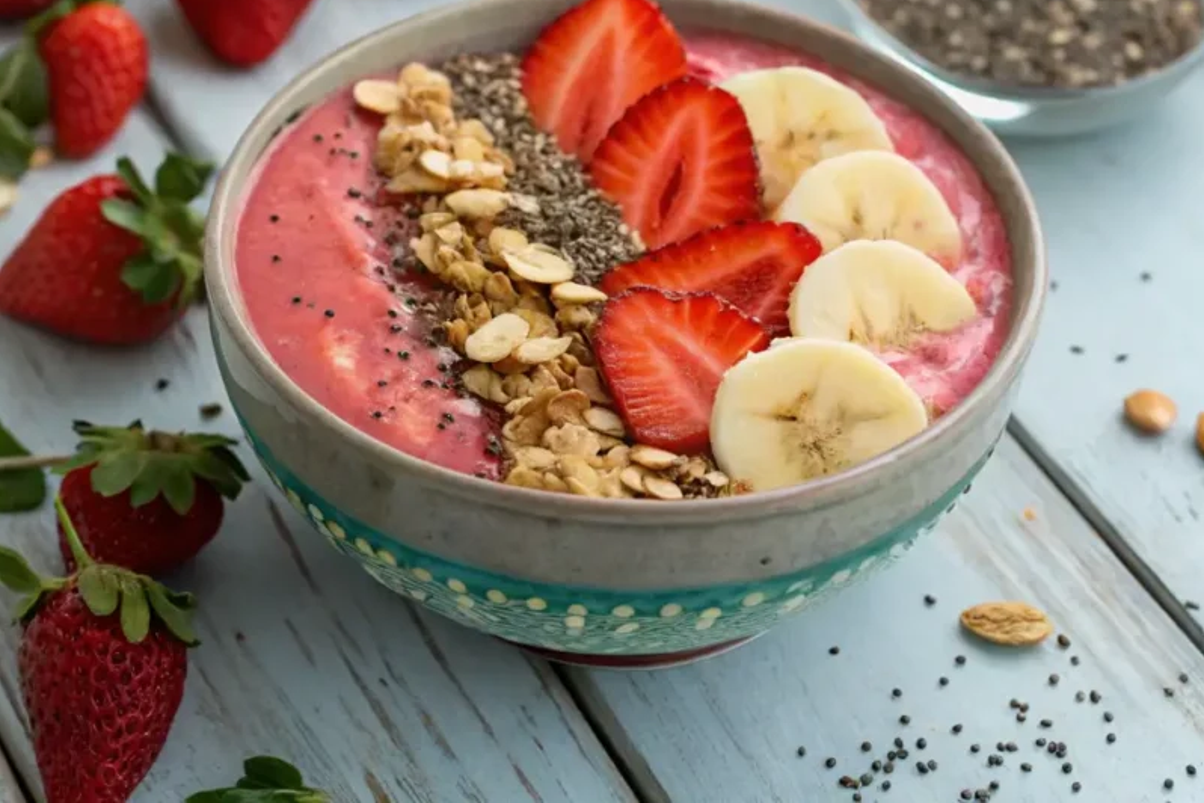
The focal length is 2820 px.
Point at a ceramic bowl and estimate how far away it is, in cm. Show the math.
Pixel: (571, 538)
Endpoints: (224, 376), (990, 452)
Size in the image = √((990 - 224)² + (452 - 376)²) = 770 px
Real size ≈ 12.3 cm
Distance from the camera = focal length · real size / size in the image = 2820 · 12.3 / 770 = 45.0 cm
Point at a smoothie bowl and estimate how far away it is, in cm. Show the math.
Pixel: (620, 314)
Endpoints: (211, 296), (1034, 328)
Size in the image = √((1034 - 211)² + (328 - 296)²) = 824 px
Real size ≈ 13.7 cm
Distance from the camera = focal length · real size / size in the image = 2820 · 13.7 / 824 = 46.9 cm
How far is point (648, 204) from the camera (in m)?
0.492
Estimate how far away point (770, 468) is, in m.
0.451
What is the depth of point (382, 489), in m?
0.445
